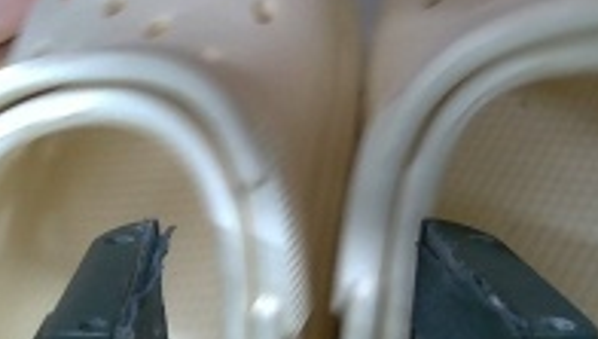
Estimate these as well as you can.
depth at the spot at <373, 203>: 10 centimetres
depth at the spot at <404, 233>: 10 centimetres
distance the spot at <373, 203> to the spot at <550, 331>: 4 centimetres
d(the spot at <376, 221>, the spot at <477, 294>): 2 centimetres
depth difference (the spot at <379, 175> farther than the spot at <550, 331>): 3 centimetres
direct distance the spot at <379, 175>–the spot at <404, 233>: 1 centimetre
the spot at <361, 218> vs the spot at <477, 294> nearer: The spot at <477, 294>
